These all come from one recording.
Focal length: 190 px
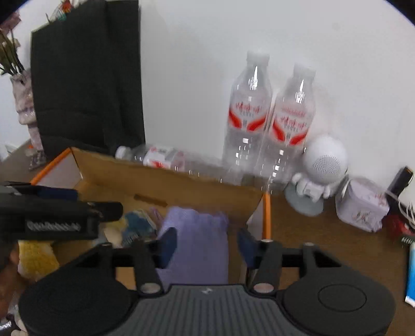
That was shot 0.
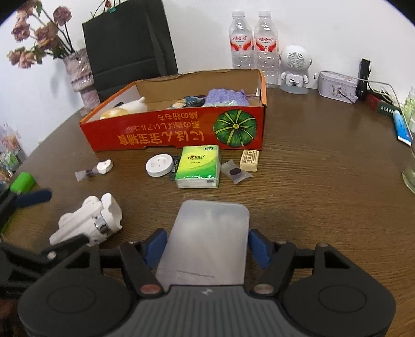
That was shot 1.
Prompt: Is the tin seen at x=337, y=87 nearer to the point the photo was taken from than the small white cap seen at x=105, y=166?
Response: No

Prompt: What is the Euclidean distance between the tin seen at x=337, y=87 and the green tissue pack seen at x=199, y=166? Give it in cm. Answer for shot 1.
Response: 45.1 cm

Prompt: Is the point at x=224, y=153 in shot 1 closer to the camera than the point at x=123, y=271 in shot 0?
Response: No

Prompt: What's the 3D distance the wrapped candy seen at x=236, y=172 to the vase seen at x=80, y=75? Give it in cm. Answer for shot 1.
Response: 63.4 cm

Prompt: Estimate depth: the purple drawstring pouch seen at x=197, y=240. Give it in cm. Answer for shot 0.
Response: 23.2 cm

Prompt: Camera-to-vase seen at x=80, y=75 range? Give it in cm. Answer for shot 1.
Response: 46.7 cm

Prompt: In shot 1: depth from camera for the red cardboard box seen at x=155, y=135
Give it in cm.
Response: 28.6 cm

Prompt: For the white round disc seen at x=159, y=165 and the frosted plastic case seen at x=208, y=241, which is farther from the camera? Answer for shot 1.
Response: The white round disc

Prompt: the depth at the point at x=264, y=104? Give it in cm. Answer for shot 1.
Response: 22.2 cm

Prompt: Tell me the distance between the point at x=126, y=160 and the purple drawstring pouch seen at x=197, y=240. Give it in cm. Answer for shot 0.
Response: 15.4 cm

